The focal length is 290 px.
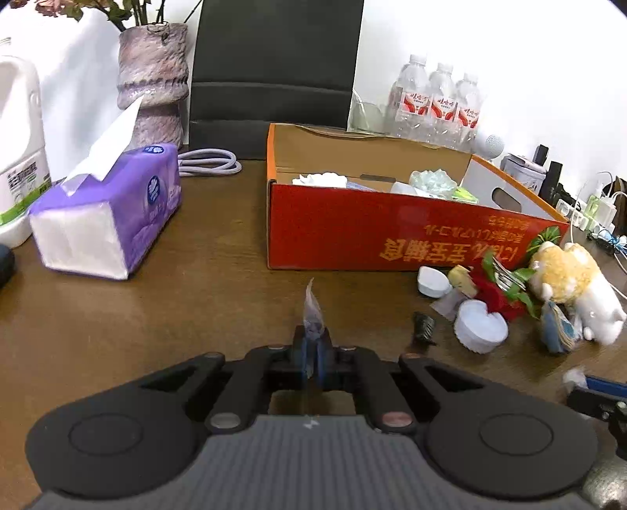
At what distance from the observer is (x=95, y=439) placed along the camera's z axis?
0.136ft

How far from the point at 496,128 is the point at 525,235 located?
1.586ft

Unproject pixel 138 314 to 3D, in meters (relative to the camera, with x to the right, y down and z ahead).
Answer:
(-0.118, 0.035, 0.172)

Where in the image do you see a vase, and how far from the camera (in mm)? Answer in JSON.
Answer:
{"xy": [152, 82], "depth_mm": 352}

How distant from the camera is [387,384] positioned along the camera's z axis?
7.5cm

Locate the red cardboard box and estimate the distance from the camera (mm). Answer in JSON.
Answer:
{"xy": [392, 239], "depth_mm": 217}

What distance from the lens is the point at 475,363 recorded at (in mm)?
170

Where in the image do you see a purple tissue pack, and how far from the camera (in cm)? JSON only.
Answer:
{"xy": [109, 219], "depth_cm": 16.1}

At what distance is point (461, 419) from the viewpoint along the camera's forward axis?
5.4 cm

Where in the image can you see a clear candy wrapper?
[312,309]

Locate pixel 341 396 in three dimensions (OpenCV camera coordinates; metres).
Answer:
(0.016, 0.072, 0.146)

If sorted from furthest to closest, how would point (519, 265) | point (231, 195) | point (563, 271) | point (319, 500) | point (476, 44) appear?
point (476, 44) > point (231, 195) > point (519, 265) > point (563, 271) > point (319, 500)

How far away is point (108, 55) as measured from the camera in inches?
15.05

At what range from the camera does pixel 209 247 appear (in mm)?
241

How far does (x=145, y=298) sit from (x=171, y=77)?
1.281 ft

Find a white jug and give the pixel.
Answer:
[17, 157]

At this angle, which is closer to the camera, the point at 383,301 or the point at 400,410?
the point at 400,410

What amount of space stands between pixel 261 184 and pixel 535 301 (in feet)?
1.142

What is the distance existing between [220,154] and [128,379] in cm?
36.9

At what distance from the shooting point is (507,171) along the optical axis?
1.944 ft

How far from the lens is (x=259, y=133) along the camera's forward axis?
428 mm

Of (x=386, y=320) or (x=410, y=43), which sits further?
(x=410, y=43)
